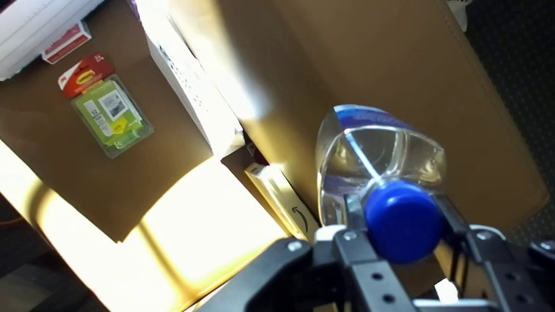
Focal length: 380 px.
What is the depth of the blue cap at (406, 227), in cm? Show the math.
Physical size ≈ 3.3 cm
Edge pixels: (382, 186), (423, 257)
Size in pixels = √((423 - 382)² + (257 - 186)²) = 82 px
Distance = focal length × physical size / size in pixels = 380 × 3.3 / 82 = 15.3 cm
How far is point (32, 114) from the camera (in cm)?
69.8
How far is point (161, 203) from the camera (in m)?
0.733
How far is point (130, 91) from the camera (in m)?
0.694
